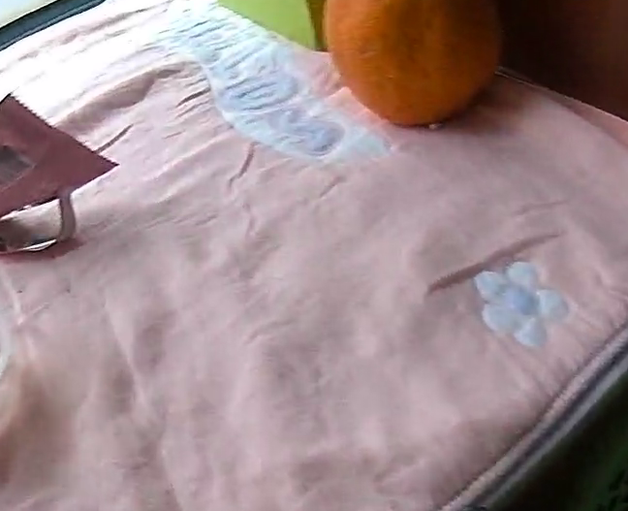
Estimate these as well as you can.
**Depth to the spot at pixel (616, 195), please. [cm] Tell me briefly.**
The range from the camera to the spot at pixel (616, 195) is 28 centimeters.

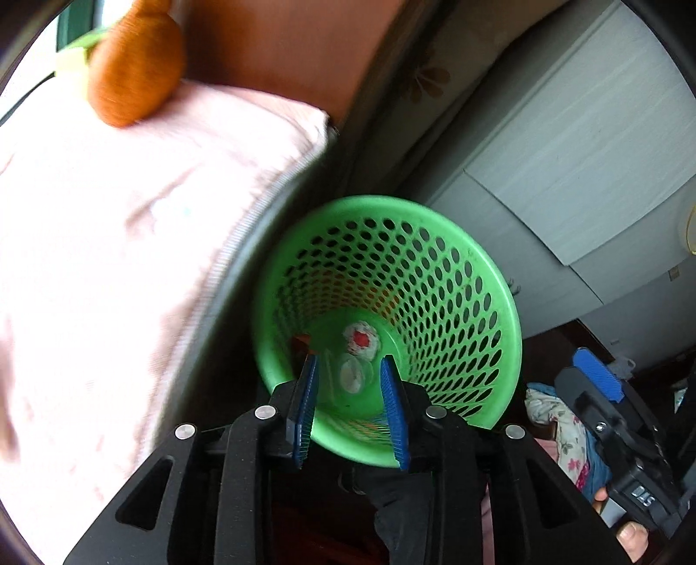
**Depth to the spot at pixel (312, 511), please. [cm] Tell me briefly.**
The range from the camera to the spot at pixel (312, 511) is 56 centimeters.

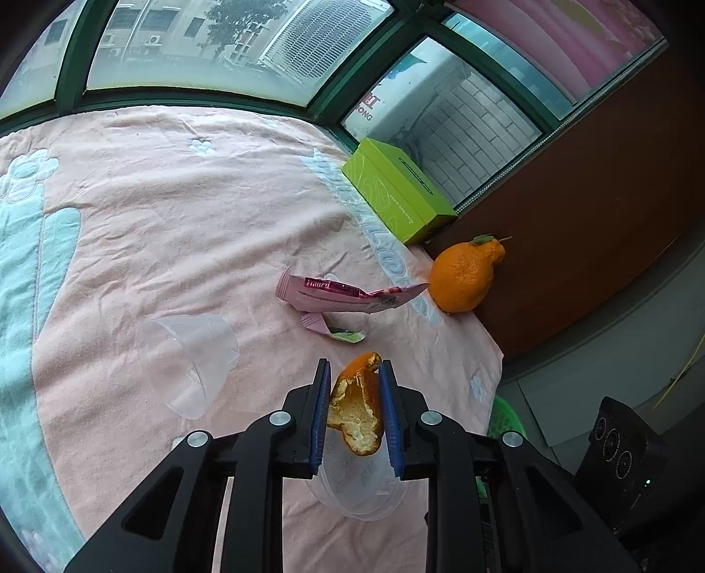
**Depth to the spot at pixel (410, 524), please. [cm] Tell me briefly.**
The range from the camera to the spot at pixel (410, 524) is 19 centimeters.

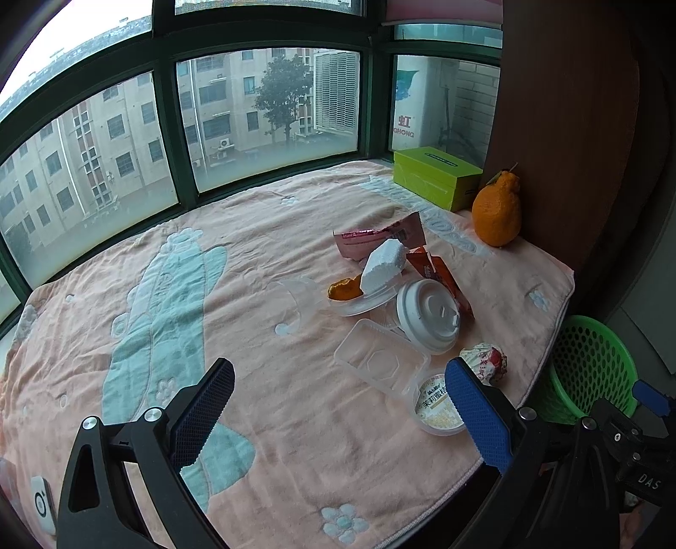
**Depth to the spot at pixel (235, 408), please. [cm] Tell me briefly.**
The range from the camera to the spot at pixel (235, 408) is 24 centimeters.

